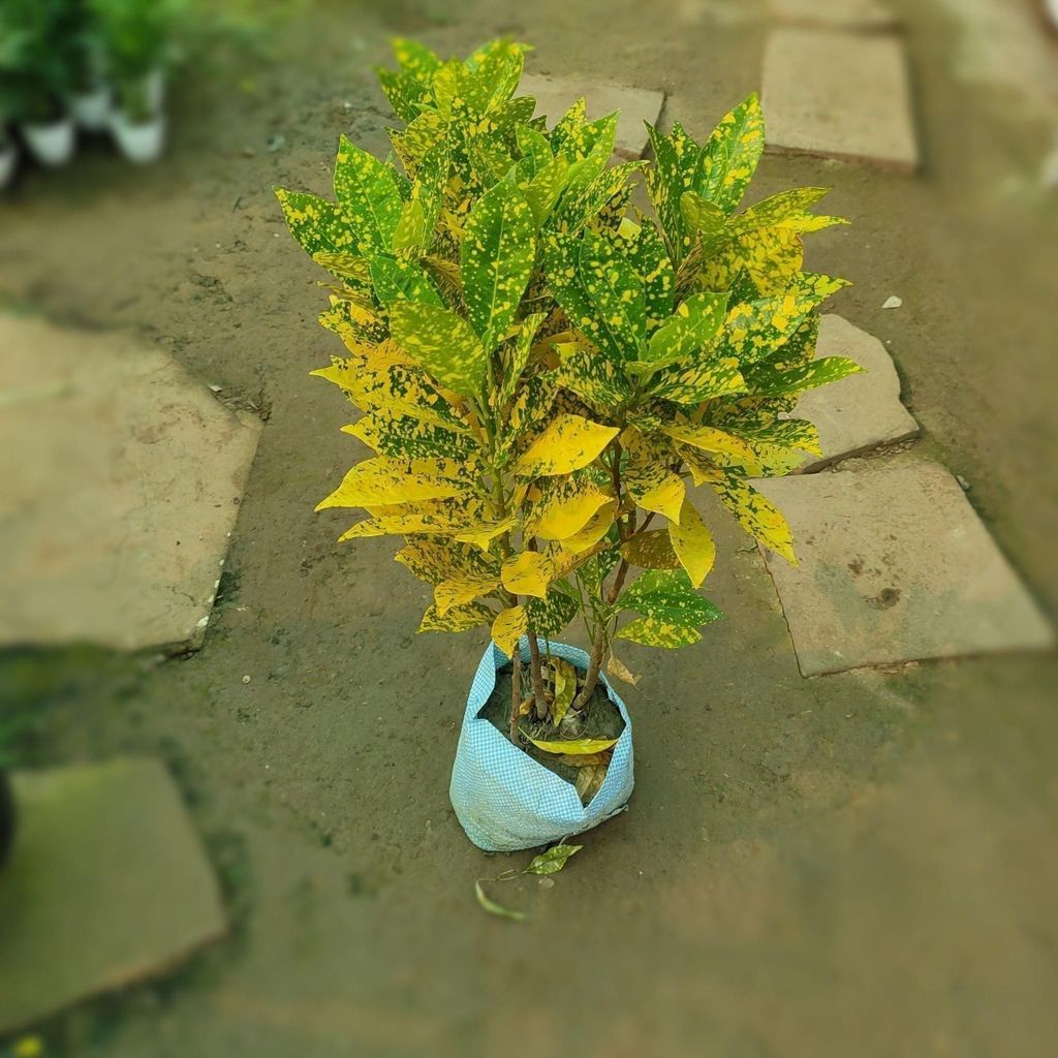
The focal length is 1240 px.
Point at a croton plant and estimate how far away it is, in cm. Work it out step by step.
Pixel: (563, 358)
Edge pixels: (489, 45), (626, 675)
Size in the image = sqrt((626 - 489)**2 + (675 - 45)**2) = 645 px
True size ~ 62.2 cm
Depth = focal length * true size / size in the image = 1240 * 62.2 / 645 = 119.6 cm
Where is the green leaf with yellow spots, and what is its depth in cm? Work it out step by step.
Pixel: (496, 260)
Edge pixels: (486, 349), (504, 180)
Size in the image = sqrt((504 - 486)**2 + (349 - 180)**2) = 170 px
True size ~ 15.0 cm
Depth = focal length * true size / size in the image = 1240 * 15.0 / 170 = 109.4 cm
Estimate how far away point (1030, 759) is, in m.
1.12
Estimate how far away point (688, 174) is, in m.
1.18
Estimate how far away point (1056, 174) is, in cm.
125.8
